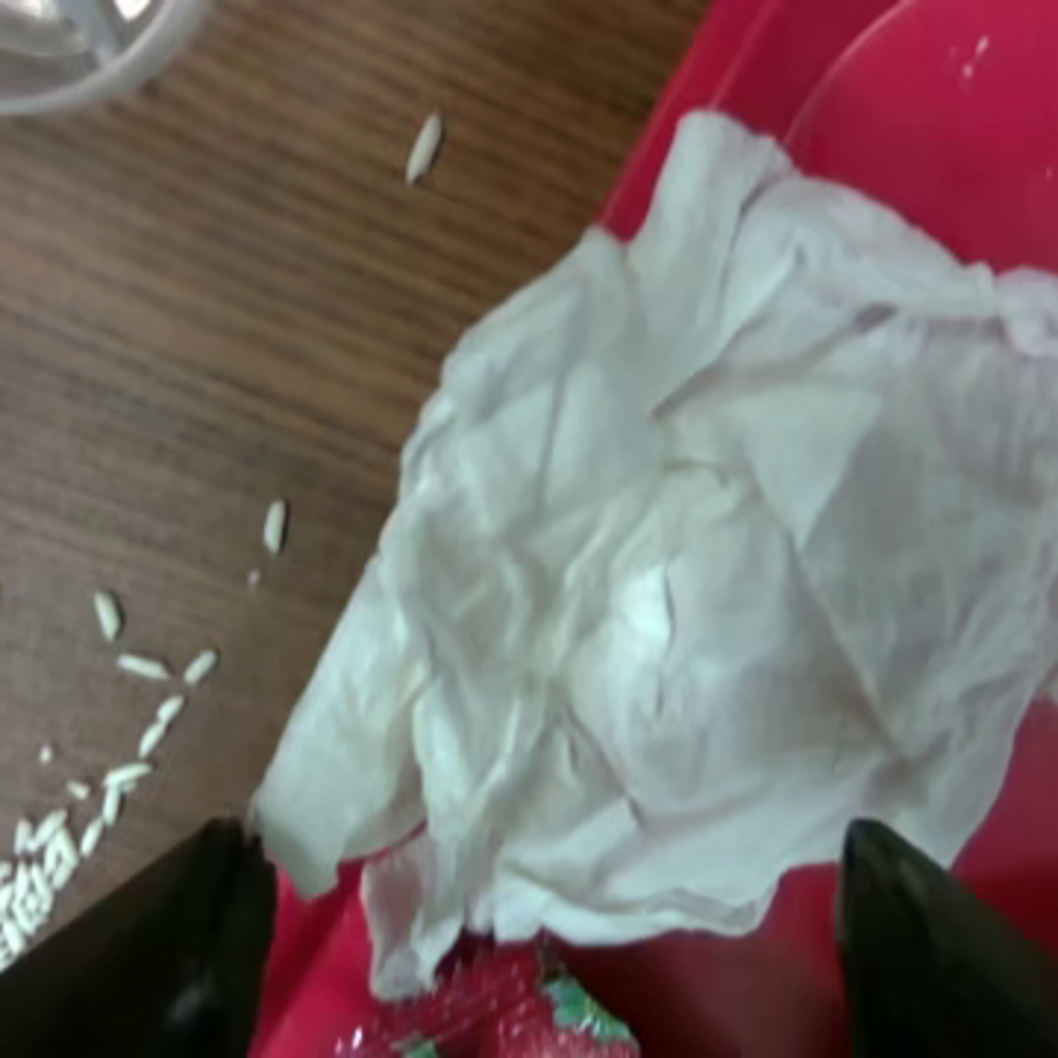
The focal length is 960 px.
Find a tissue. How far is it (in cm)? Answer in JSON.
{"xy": [745, 577], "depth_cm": 10.5}
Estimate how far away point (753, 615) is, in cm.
10.5
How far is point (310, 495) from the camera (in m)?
0.12
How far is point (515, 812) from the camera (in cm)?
10.9
